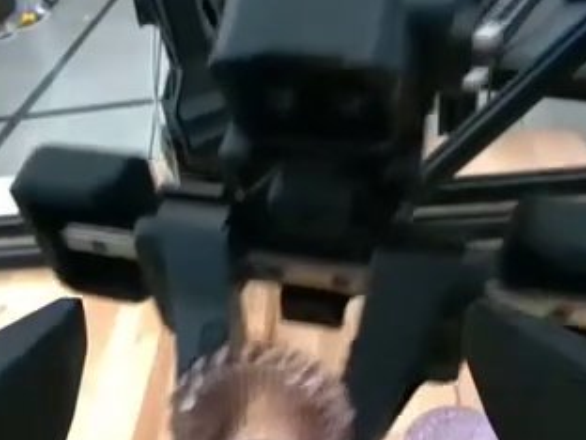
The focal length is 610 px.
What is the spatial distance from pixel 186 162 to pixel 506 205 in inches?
11.15

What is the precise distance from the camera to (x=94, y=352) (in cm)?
49.0

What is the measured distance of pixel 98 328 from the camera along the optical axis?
1.681 ft

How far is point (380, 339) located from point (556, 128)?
595 millimetres

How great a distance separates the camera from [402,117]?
15.4cm

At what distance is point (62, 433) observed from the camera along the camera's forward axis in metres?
0.092

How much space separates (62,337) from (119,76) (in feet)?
10.786

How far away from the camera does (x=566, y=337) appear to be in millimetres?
92

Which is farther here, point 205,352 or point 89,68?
point 89,68

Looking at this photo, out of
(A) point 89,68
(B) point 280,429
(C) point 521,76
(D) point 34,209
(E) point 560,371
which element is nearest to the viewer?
(E) point 560,371

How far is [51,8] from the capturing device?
4276 millimetres

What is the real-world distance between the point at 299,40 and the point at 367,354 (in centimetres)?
7.7

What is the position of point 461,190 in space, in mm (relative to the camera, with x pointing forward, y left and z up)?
(574, -151, 27)

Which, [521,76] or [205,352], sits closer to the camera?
[205,352]

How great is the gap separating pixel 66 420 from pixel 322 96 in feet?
0.300

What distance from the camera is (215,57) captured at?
0.142 m

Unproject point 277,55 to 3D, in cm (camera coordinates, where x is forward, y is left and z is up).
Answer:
(13.8, 0.4, 3.7)

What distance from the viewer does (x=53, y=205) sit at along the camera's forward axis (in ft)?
0.588

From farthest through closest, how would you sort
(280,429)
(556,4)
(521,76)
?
(556,4) > (521,76) > (280,429)

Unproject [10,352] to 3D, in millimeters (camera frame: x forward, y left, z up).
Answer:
(78, 38, -18)

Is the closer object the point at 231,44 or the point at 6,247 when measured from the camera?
the point at 231,44

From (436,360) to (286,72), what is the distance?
8.5 cm

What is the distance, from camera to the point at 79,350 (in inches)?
3.96
